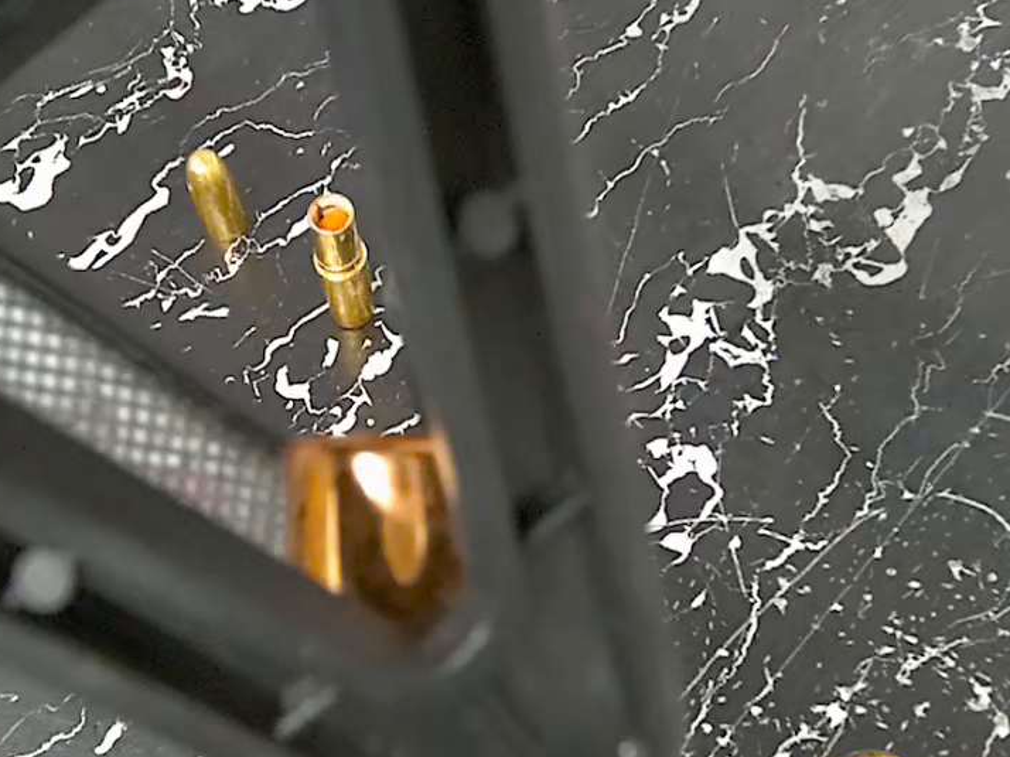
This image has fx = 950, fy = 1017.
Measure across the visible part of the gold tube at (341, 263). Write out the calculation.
Real size ≈ 5.4 cm
Opposite edges: (331, 193), (351, 329)
Size in the image = √((351 - 331)² + (329 - 193)²) = 137 px
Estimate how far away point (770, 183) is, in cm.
39.1
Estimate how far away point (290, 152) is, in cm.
42.0
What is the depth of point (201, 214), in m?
0.396
